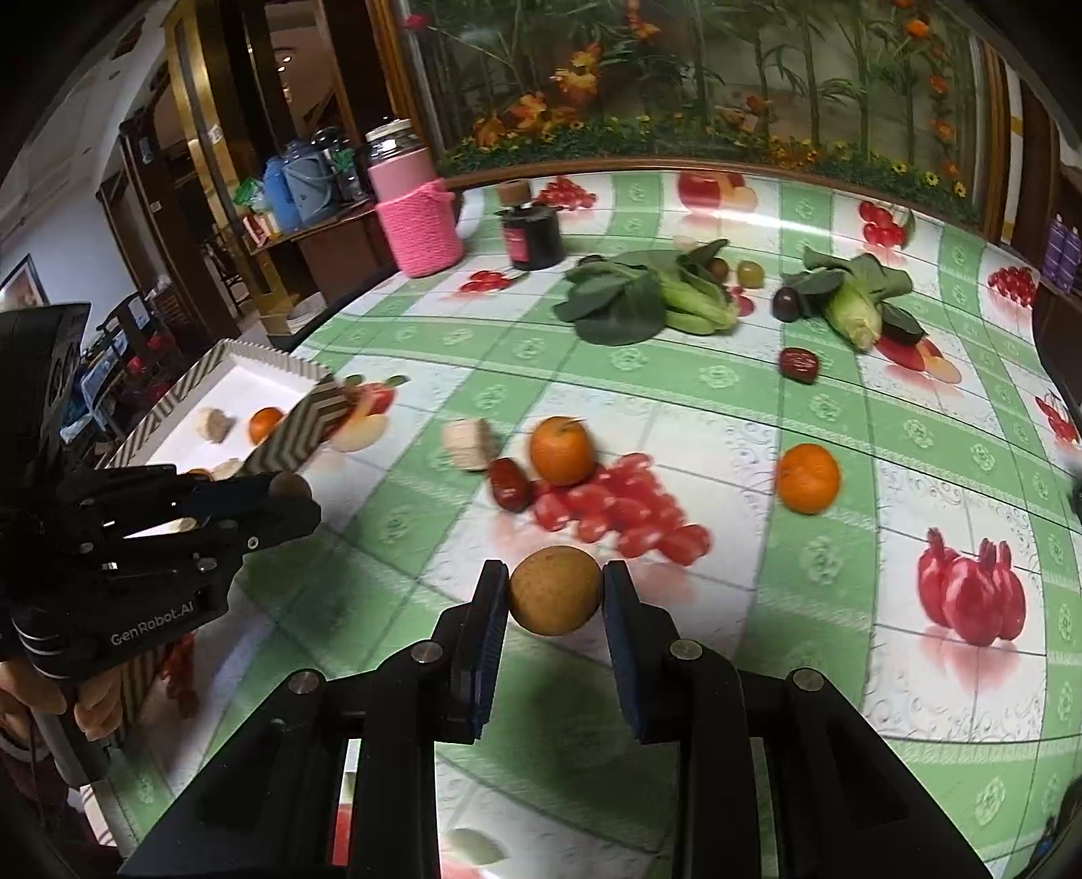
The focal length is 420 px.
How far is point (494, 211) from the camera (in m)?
0.49
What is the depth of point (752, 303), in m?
0.28
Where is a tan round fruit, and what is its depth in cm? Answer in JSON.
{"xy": [553, 588], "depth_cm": 10.8}
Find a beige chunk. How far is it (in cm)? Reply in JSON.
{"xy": [468, 443], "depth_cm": 19.5}
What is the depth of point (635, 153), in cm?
90.9
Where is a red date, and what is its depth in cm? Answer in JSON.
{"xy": [509, 485], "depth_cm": 18.4}
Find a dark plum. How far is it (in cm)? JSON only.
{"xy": [787, 302], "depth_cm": 25.3}
